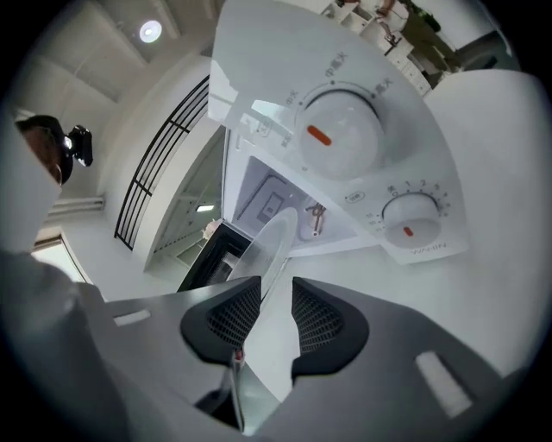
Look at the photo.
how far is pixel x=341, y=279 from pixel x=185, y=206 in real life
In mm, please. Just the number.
3530
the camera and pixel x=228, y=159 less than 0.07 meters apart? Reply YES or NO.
NO
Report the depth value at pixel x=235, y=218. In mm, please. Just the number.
363
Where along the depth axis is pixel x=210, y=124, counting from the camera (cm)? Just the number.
190.4
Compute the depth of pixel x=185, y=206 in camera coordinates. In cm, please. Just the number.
280.6
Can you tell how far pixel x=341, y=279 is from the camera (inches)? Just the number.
8.2
